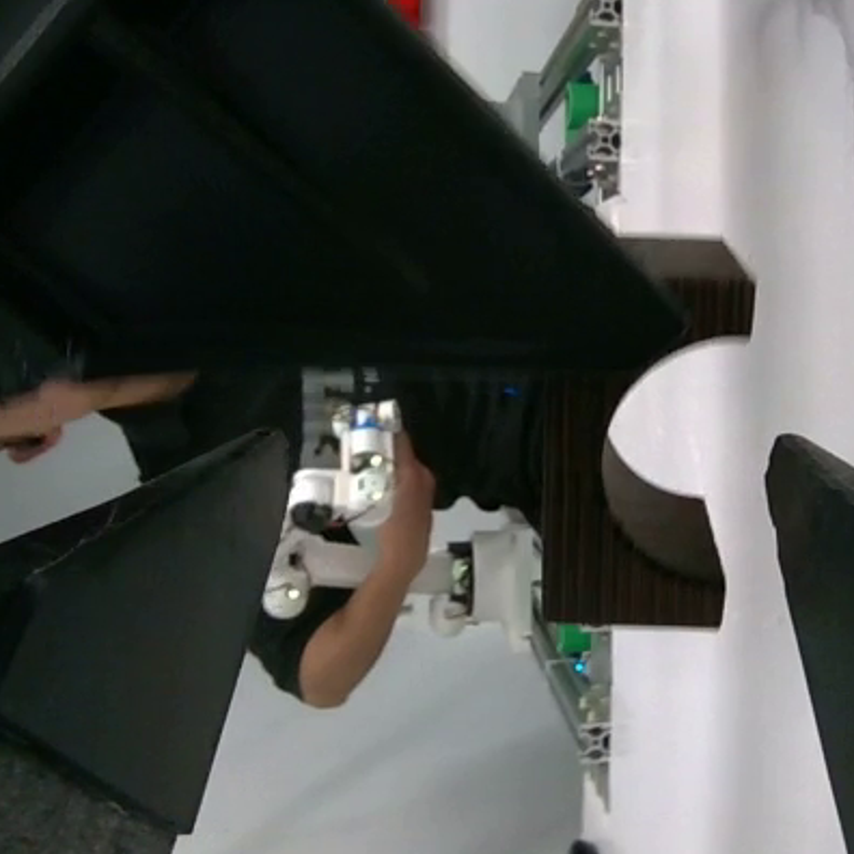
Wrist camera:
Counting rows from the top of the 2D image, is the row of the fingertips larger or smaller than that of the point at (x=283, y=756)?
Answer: smaller
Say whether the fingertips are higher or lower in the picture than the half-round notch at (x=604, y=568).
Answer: higher
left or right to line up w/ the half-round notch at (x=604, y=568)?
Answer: right
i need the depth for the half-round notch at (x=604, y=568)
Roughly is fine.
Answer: around 13 centimetres
